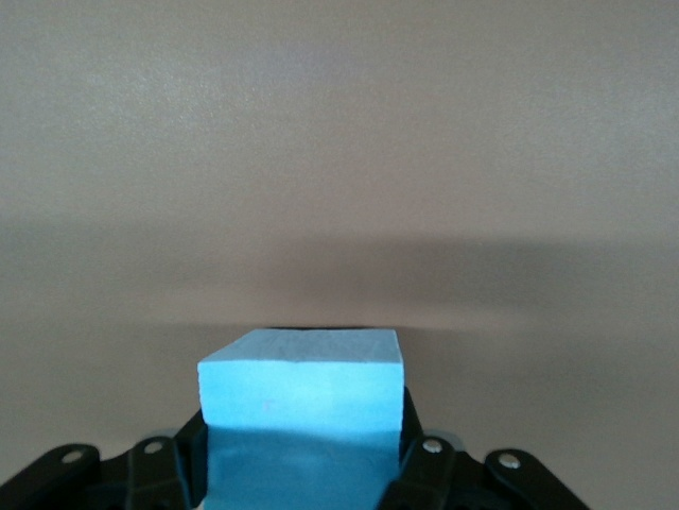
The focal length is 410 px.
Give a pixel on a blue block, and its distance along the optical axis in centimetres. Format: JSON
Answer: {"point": [302, 408], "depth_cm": 12}
